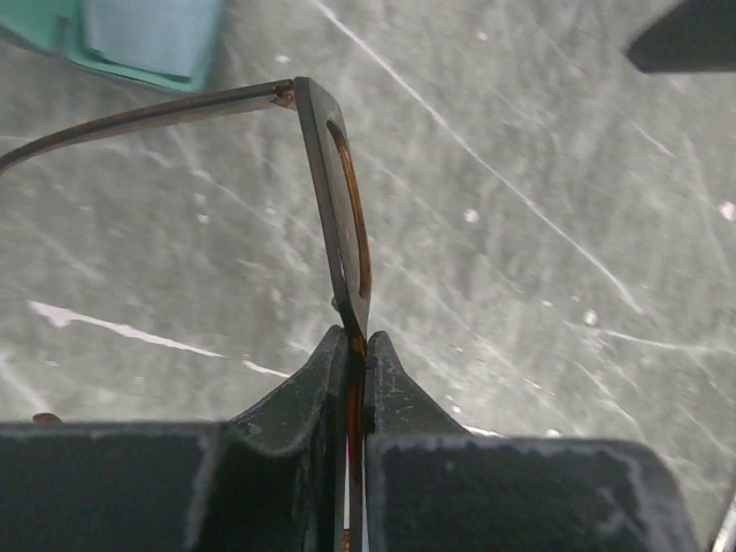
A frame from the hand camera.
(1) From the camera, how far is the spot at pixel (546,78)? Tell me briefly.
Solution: 27.4 cm, roughly.
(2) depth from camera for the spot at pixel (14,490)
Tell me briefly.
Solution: Around 3.2 cm.
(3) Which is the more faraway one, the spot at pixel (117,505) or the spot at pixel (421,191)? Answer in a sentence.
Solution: The spot at pixel (421,191) is farther.
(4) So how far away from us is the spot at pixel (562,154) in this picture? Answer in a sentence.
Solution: Its depth is about 27.9 cm.
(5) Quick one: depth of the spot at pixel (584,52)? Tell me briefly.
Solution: Depth: 27.4 cm.
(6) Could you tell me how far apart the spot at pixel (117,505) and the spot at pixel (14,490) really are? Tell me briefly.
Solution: Around 0.7 cm, point to point.
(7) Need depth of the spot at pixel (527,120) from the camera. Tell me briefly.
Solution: About 27.5 cm from the camera.
